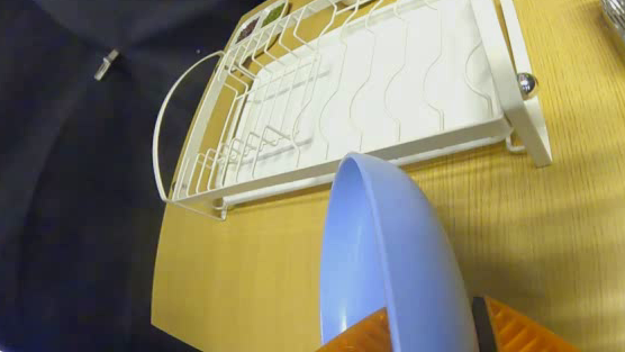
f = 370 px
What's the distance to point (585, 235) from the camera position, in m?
around 0.173 metres

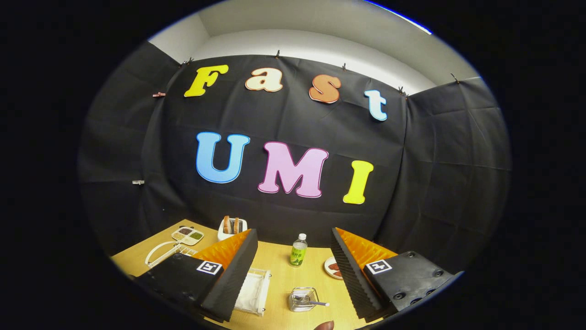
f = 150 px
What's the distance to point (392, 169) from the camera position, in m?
around 0.883 metres

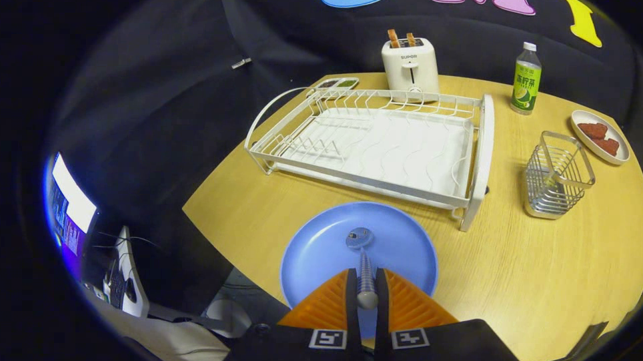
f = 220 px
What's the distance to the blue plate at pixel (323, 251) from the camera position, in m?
around 0.268 metres

